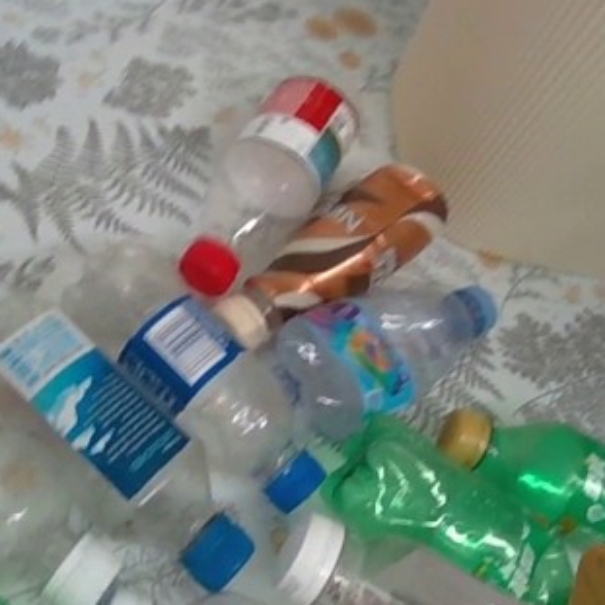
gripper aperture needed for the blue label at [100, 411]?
about 1.5 inches

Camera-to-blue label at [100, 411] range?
about 13.0 inches

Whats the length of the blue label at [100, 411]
about 3.5 inches

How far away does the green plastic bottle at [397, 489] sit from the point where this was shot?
about 14.1 inches

